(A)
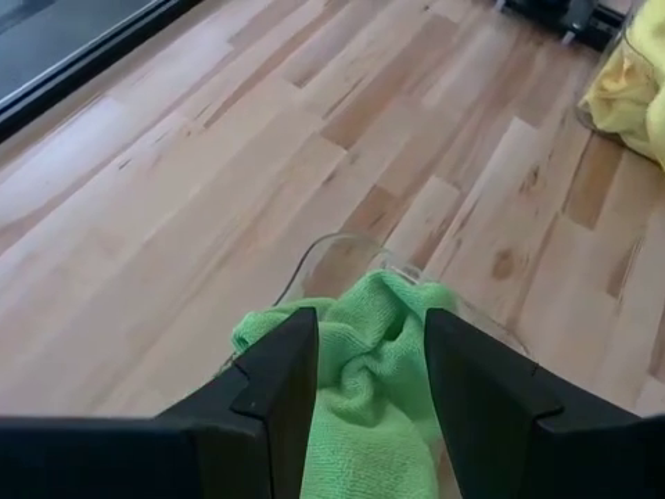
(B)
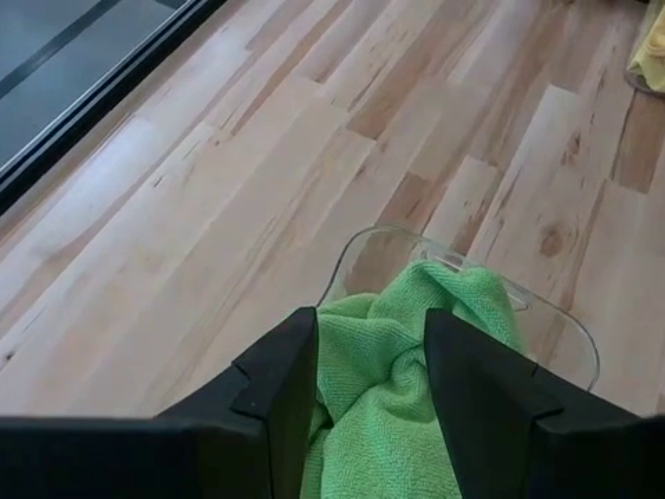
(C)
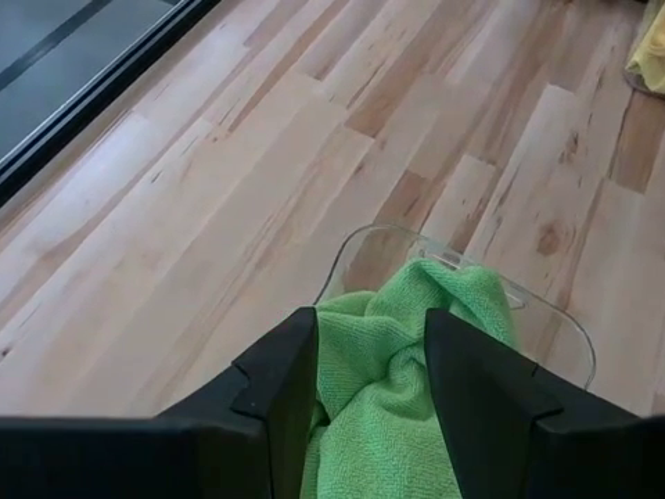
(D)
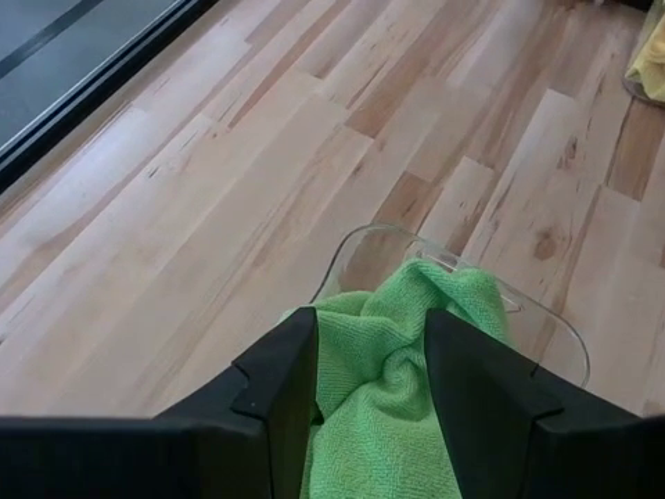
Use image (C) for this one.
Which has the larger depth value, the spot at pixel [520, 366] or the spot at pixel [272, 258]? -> The spot at pixel [272, 258] sits farther back.
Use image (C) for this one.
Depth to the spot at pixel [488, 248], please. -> Its depth is about 415mm.
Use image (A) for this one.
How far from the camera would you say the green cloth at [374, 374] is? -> I'd estimate 287mm.
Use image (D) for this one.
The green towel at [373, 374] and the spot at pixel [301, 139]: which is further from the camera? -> The farther one is the spot at pixel [301, 139].
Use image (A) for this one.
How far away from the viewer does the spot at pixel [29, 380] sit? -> It's 341mm away.
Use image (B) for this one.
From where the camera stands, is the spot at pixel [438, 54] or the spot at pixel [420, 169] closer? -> The spot at pixel [420, 169] is closer to the camera.
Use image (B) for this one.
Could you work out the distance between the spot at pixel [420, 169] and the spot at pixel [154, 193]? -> I'd say 267mm.
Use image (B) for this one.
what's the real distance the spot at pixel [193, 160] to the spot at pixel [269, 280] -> Close to 160mm.
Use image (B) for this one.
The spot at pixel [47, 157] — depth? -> The camera is 456mm from the spot at pixel [47, 157].
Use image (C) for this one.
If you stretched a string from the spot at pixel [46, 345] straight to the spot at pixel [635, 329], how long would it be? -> It comes to 499mm.
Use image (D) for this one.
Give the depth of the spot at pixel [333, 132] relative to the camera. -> 476mm or so.
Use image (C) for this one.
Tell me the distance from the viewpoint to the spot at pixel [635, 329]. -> The spot at pixel [635, 329] sits about 380mm away.
